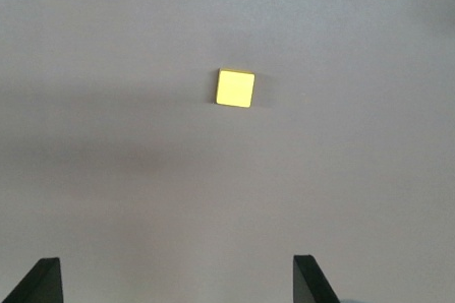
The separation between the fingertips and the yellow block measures 42.6 cm.
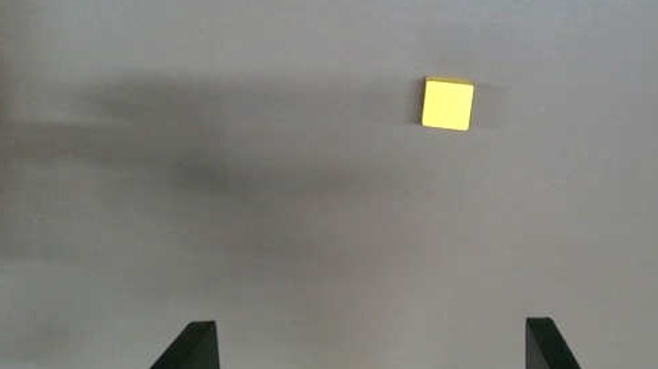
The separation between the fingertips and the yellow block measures 40.2 cm.
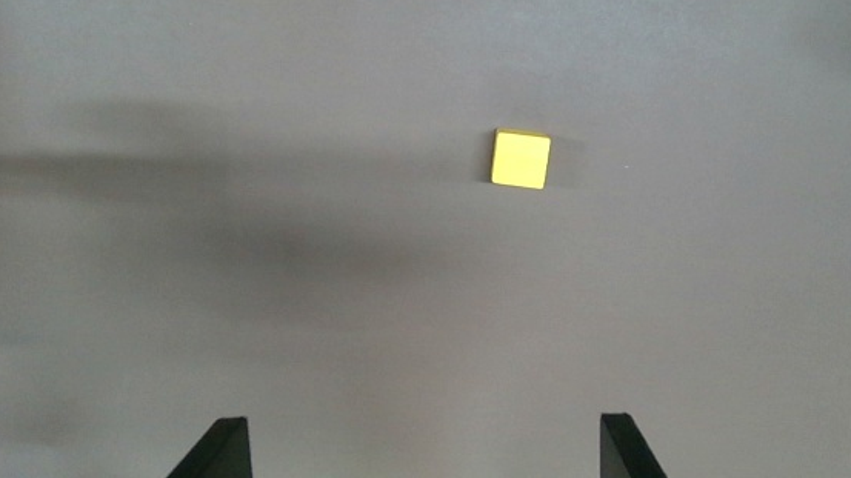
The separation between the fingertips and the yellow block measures 41.5 cm.
